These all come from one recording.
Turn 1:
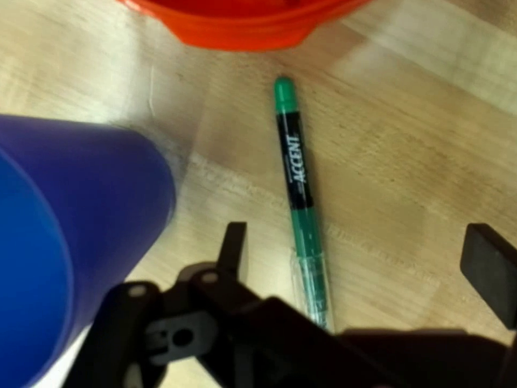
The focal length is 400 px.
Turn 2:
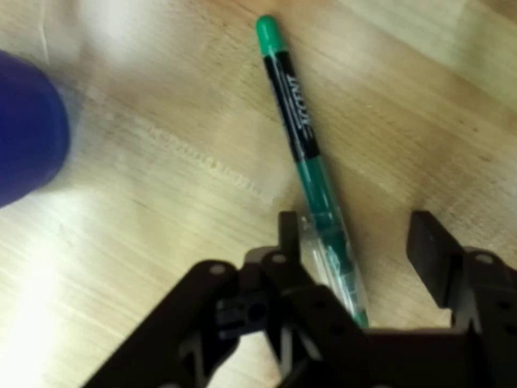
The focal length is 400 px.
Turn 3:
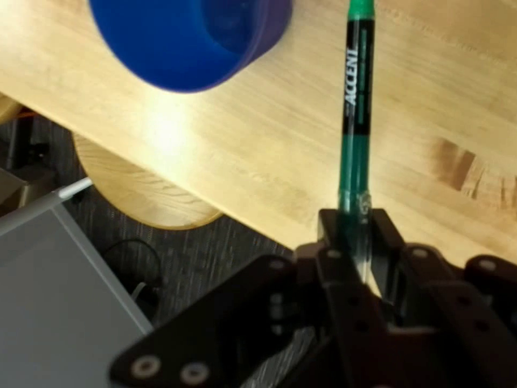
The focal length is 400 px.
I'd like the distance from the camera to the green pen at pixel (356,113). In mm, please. about 149 millimeters
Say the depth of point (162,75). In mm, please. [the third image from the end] about 181 millimeters
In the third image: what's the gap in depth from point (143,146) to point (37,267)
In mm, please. about 995 millimeters
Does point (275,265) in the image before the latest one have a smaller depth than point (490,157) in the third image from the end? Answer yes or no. yes
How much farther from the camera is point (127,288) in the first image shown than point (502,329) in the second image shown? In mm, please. 23 millimeters
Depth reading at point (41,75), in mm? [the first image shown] about 191 millimeters
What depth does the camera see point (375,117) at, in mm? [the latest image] about 256 millimeters
